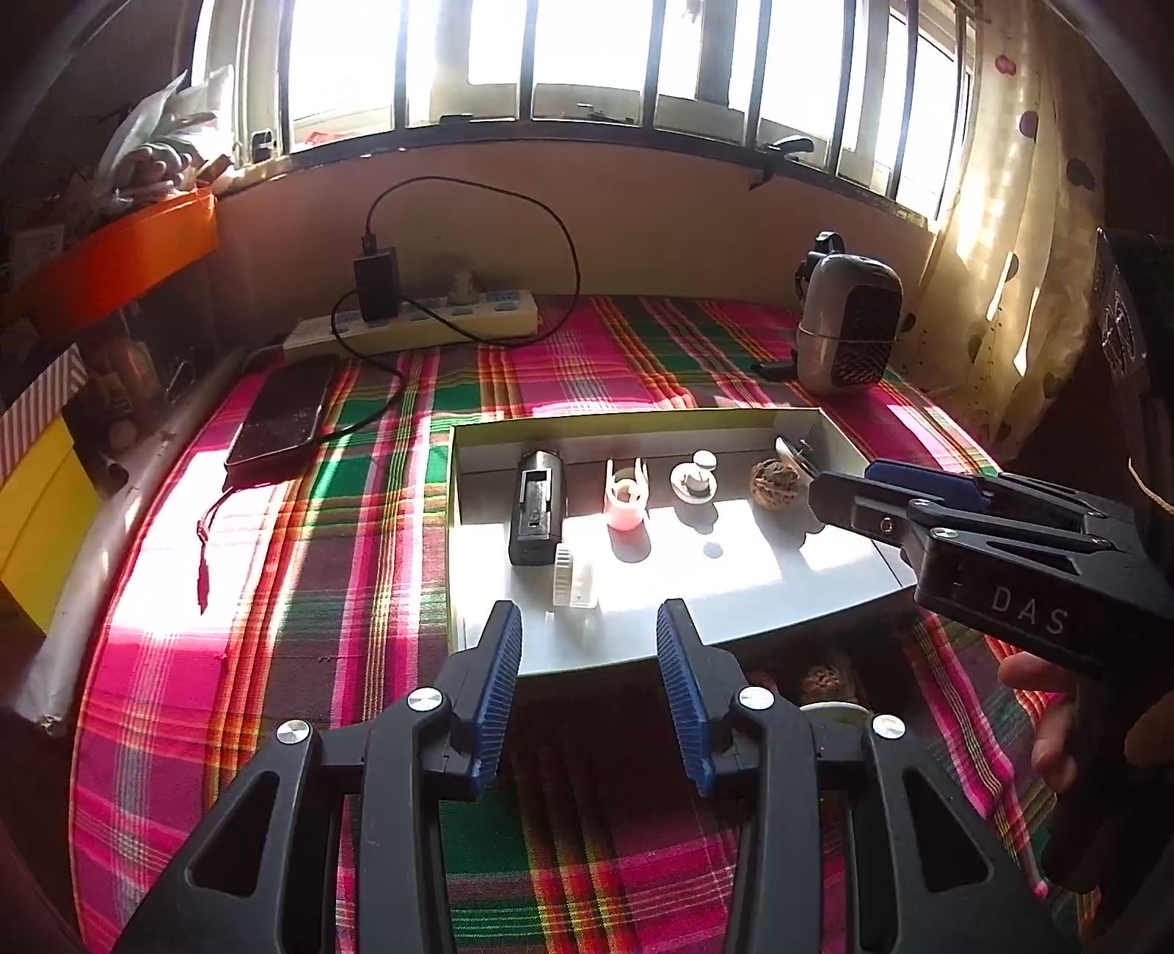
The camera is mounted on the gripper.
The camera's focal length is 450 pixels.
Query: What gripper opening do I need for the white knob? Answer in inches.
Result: Somewhere near 1.0in.
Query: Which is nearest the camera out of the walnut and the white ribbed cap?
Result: The white ribbed cap.
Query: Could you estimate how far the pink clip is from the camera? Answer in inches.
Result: 9.4in from the camera.
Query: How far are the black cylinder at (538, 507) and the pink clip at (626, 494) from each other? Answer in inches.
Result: roughly 1.9in
